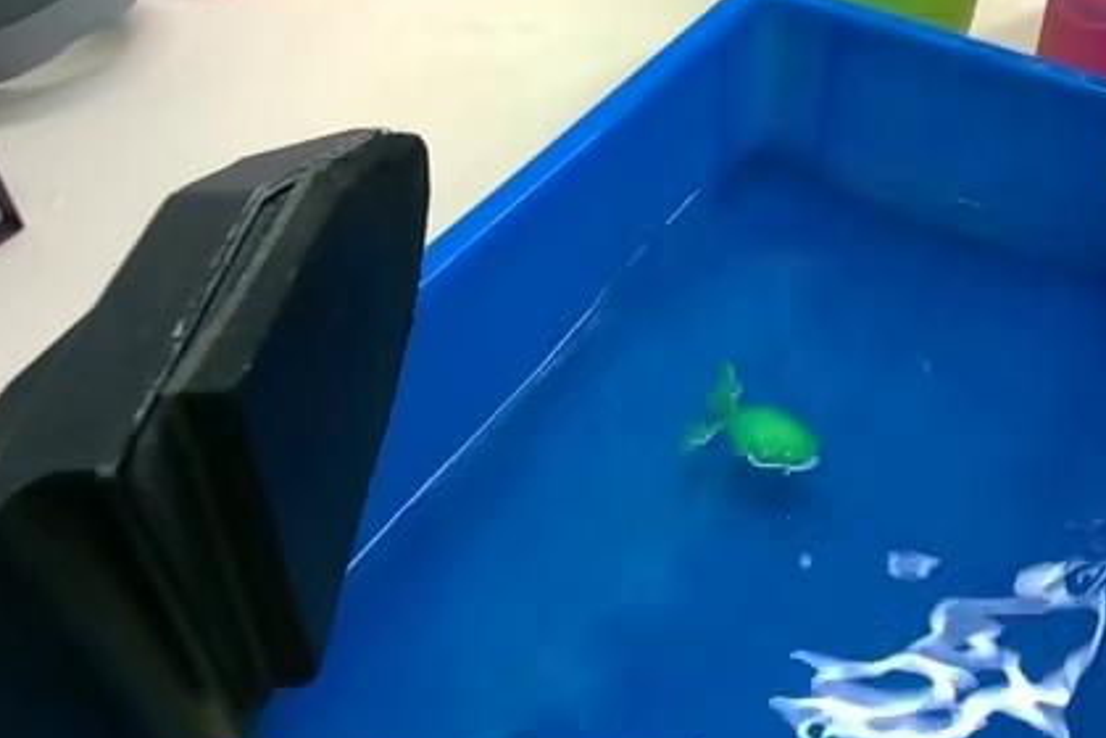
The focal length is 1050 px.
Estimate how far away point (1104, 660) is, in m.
0.237
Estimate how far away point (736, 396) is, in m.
0.301
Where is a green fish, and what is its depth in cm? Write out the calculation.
Location: (767, 436)
Edge pixels: (707, 405), (817, 458)
Span in the image = sqrt((817 - 707)^2 + (458 - 405)^2) = 122 px
Actual span ≈ 3.4 cm
Distance from the camera = focal length * actual span / span in the image = 1050 * 3.4 / 122 = 29.3 cm
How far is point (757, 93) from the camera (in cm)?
36.8
